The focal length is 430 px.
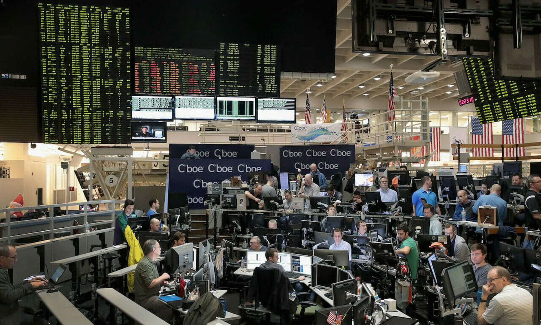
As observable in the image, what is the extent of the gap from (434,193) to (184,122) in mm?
16648

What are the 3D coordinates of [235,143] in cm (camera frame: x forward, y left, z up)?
(1897, 153, 86)

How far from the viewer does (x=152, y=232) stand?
806cm

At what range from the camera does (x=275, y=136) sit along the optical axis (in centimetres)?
2075

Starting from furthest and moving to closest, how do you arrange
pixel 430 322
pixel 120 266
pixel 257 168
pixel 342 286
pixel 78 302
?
pixel 257 168, pixel 120 266, pixel 78 302, pixel 430 322, pixel 342 286

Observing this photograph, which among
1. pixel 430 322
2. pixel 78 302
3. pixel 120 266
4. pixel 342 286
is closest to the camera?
pixel 342 286

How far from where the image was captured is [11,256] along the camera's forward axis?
5480 mm

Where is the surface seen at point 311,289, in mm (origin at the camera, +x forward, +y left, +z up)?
(7023, -668, -2083)

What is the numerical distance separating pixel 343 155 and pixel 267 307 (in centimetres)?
996

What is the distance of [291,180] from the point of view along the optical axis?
1487 centimetres

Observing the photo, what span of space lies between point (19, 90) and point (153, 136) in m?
3.28

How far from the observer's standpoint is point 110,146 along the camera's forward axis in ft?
40.8

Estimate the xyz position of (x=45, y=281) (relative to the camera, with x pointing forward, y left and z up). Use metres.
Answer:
(5.56, 2.93, -1.54)

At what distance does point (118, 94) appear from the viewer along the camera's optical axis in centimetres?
809

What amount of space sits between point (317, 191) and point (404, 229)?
4241mm

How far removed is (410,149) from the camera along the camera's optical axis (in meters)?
19.0

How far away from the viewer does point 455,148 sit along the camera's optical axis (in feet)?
59.8

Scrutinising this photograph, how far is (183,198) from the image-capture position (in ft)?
40.1

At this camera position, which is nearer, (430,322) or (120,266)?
(430,322)

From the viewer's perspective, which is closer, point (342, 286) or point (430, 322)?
point (342, 286)

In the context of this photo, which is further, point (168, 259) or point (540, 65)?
point (168, 259)

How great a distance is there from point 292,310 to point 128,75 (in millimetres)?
5183

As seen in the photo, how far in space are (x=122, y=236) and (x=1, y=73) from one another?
3.85 m
